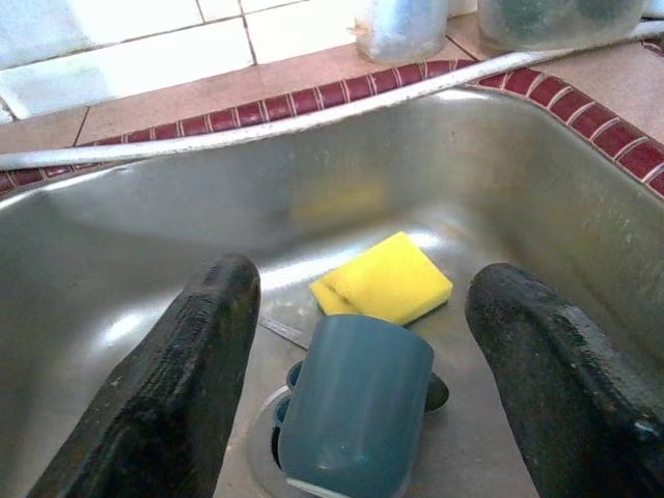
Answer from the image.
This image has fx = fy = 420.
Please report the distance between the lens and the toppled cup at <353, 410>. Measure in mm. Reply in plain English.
That's 231 mm.
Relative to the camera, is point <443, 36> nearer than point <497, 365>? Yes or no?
No
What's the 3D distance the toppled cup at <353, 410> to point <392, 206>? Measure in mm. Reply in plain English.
I'd say 181 mm.
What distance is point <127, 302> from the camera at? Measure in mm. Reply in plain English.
Somewhere near 344 mm.
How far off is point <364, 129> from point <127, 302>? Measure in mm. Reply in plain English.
Best guess: 238 mm.
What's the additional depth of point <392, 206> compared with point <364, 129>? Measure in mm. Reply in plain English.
It's 62 mm farther away.
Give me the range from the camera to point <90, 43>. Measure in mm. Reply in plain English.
The camera is 303 mm from point <90, 43>.
